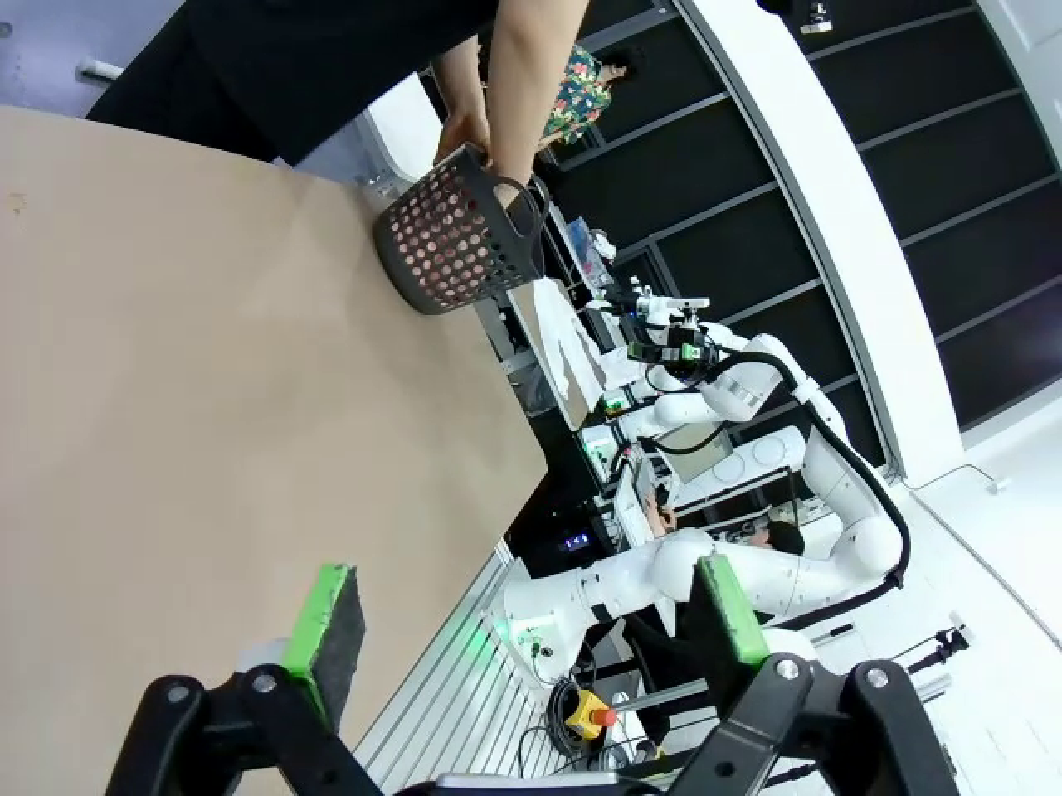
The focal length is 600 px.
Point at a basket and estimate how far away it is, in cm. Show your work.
Location: (452, 249)
Edges: (428, 175), (505, 289)
Size in the image = sqrt((505 - 428)^2 + (289 - 175)^2) = 138 px
Real size: about 20.9 cm
Distance from the camera = focal length * real size / size in the image = 600 * 20.9 / 138 = 90.9 cm
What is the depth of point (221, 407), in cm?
46.1
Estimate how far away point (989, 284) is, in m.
3.862
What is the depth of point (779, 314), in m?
4.567
